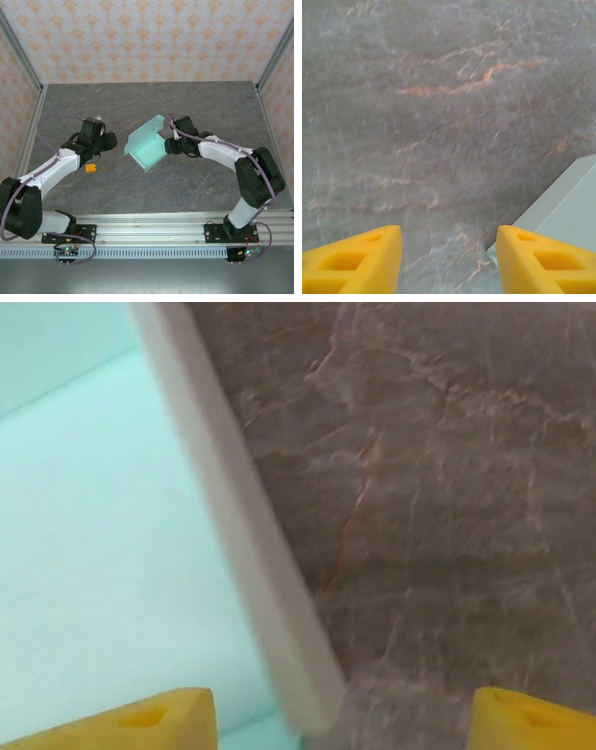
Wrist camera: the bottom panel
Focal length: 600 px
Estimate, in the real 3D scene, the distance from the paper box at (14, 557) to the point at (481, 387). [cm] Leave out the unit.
12.8

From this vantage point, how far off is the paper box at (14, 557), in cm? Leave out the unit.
16.4

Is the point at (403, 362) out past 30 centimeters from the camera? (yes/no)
No.

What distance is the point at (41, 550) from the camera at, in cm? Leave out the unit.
16.2

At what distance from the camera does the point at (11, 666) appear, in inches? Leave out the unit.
6.4

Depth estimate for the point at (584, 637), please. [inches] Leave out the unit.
5.1

